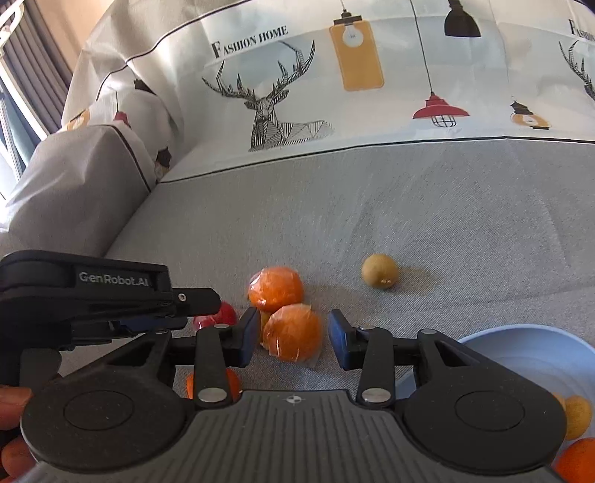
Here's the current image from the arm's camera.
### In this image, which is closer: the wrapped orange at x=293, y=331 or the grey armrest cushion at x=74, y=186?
the wrapped orange

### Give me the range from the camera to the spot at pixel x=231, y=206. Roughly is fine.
31 centimeters

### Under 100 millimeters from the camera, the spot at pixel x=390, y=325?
nope

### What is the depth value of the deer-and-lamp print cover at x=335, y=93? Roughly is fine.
36 centimeters

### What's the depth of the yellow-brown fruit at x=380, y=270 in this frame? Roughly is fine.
19 centimeters

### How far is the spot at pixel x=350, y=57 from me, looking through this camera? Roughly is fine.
33 centimeters

